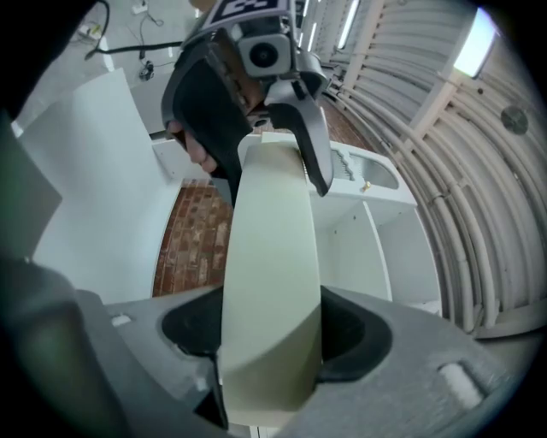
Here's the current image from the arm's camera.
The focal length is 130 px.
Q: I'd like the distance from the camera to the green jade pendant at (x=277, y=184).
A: can't see any green jade pendant
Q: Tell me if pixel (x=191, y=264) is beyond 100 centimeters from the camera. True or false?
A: false
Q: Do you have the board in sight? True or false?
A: true
